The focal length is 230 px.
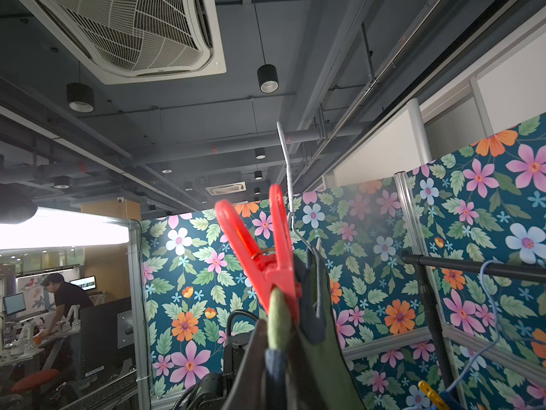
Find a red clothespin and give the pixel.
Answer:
(264, 256)

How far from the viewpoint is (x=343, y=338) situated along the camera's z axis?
825 mm

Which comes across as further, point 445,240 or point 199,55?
point 199,55

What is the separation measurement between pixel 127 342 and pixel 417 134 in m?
1.296

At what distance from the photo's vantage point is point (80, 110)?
174.6 cm

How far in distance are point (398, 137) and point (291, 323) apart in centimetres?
107.9

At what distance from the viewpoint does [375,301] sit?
2.790 feet

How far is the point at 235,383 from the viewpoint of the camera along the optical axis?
0.217ft

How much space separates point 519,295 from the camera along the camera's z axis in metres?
0.577

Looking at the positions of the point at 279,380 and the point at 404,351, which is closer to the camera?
the point at 279,380

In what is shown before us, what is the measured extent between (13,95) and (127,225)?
88.55 inches

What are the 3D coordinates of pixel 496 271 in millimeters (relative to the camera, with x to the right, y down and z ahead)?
(346, 96, 362)

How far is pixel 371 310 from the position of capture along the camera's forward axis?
84.5 cm

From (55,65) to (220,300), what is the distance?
116.64 inches

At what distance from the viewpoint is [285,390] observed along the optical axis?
6.3 centimetres

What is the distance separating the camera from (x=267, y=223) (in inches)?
33.73

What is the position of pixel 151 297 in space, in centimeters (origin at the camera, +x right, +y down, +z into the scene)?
(-41.4, 29.4, 78.3)

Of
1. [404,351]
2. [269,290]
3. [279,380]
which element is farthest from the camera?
[404,351]
